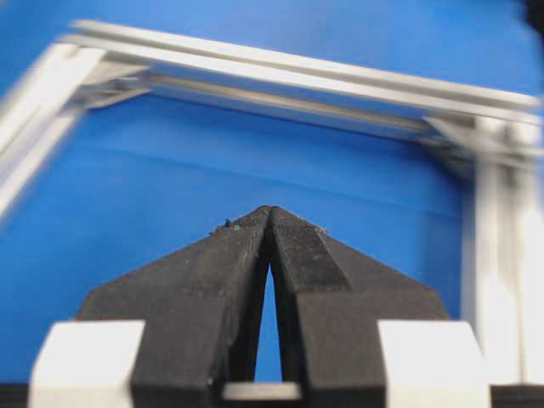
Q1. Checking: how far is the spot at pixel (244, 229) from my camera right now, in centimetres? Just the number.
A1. 12.4

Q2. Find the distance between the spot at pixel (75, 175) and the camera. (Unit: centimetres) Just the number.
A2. 30.5

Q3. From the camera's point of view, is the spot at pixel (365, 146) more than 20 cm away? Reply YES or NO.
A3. YES

